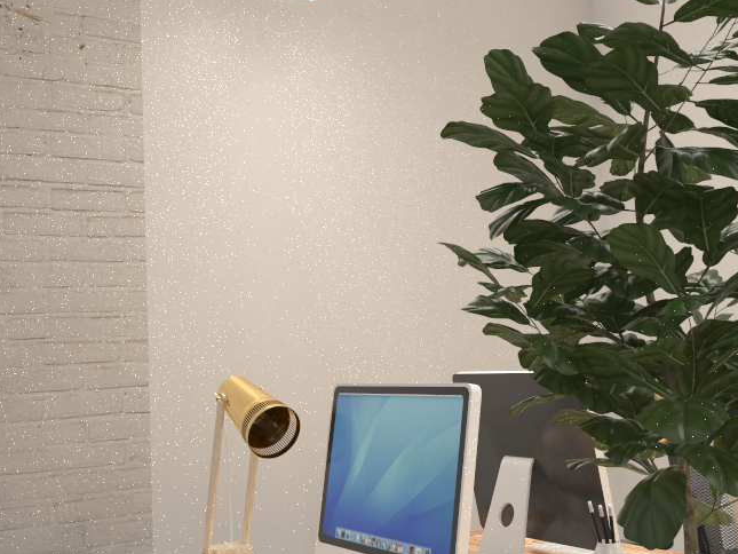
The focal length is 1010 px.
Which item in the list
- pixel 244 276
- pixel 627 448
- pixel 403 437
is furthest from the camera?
pixel 244 276

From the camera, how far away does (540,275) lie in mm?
1074

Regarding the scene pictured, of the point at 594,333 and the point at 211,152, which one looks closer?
the point at 594,333

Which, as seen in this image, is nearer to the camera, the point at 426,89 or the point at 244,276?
the point at 244,276

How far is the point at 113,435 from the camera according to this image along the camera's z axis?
3.04 m

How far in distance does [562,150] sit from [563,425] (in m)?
1.31

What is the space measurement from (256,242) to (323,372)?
495 mm

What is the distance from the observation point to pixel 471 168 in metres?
3.85

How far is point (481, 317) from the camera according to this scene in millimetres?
3816

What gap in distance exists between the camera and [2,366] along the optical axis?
289 centimetres

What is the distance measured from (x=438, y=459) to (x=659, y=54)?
3.09ft

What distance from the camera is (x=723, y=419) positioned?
2.89ft

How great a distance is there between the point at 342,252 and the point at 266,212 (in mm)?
317

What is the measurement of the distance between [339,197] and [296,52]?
519mm

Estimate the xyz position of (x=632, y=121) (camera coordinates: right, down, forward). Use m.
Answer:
(1.07, -0.63, 4.07)

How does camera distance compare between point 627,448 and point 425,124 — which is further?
point 425,124

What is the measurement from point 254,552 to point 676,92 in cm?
247

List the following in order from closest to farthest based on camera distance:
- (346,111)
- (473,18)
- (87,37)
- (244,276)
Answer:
(87,37) → (244,276) → (346,111) → (473,18)

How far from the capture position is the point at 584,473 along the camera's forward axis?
2298 millimetres

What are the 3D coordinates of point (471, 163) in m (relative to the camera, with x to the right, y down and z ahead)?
(0.39, -0.43, 3.86)

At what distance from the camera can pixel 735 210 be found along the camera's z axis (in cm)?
104

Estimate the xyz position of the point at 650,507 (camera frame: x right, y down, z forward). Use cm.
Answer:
(28, 23, 101)

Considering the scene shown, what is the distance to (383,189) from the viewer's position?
11.9 feet
